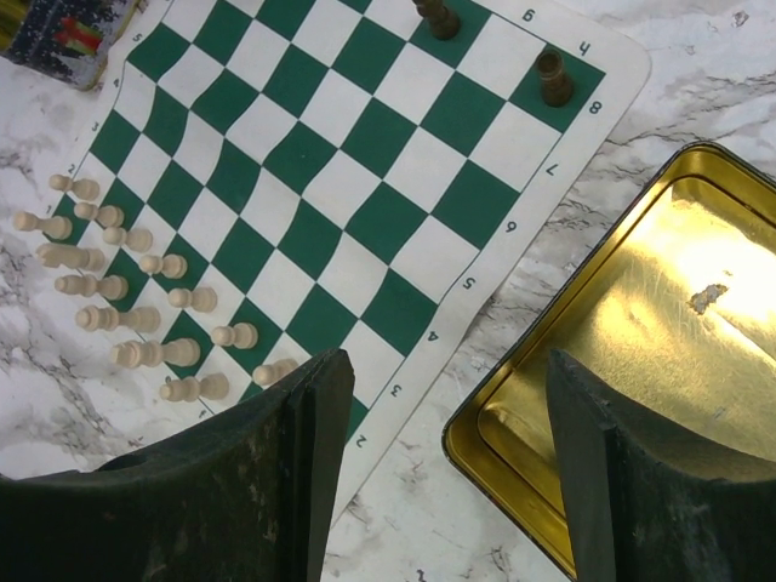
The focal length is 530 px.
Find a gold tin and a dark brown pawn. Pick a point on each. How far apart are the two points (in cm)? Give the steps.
Gold tin: pixel (735, 312), depth ≈ 24.0 cm
Dark brown pawn: pixel (557, 84), depth ≈ 25.6 cm
Offset in the image plane ≈ 13.6 cm
Depth offset = 25.6 − 24.0 = 1.6 cm
Total distance = √(offset in the image plane² + depth offset²) = √(13.6² + 1.6²) = 13.7 cm
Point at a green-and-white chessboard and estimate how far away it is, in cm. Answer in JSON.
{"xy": [338, 154], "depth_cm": 31.5}
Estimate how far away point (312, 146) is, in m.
0.321
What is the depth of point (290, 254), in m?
0.322
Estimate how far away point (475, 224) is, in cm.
28.5
